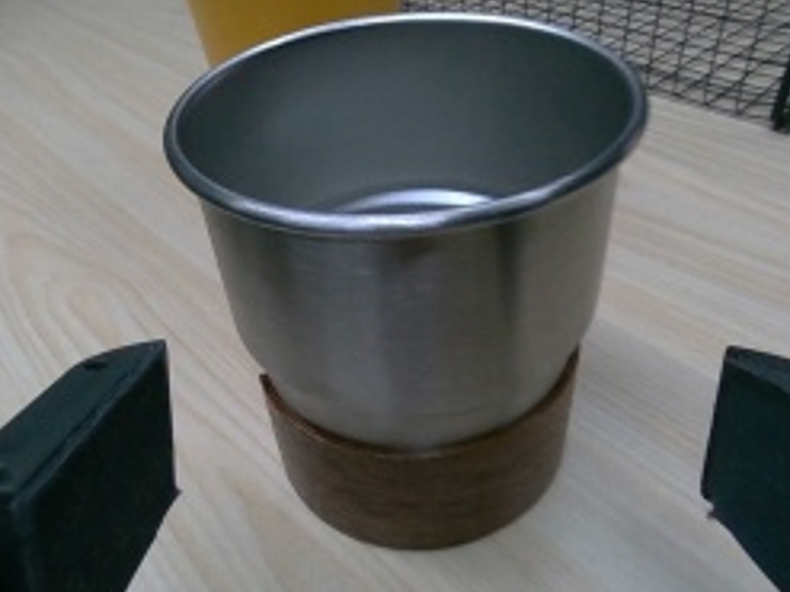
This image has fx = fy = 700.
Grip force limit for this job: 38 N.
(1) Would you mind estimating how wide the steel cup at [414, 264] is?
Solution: 70mm, roughly.
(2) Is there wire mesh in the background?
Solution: Yes, dark wire mesh is visible at the top right.
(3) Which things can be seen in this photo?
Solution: A metal cup with a brown band, two dark gripper fingers, a yellow object, dark wire mesh and a pale wood-grain surface.
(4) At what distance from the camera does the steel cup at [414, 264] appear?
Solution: The steel cup at [414, 264] sits about 94mm away.
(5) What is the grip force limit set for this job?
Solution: The grip force limit is 38 N.
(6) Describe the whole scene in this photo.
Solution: A shiny metal cup with a brown, wood-look band around its base stands on a pale wood-grain surface. Dark gripper fingers reach in from the left and right edges. Behind the cup are part of a yellow object and some dark wire mesh.
